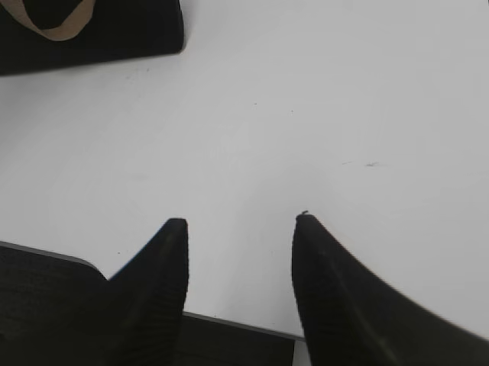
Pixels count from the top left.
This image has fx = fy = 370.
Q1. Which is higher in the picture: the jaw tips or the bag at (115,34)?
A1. the bag at (115,34)

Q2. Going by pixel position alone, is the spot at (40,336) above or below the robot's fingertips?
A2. below

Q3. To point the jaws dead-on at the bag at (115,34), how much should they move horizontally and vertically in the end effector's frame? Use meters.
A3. left 0.141 meters, up 0.034 meters

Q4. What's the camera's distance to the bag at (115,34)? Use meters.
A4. around 0.439 meters

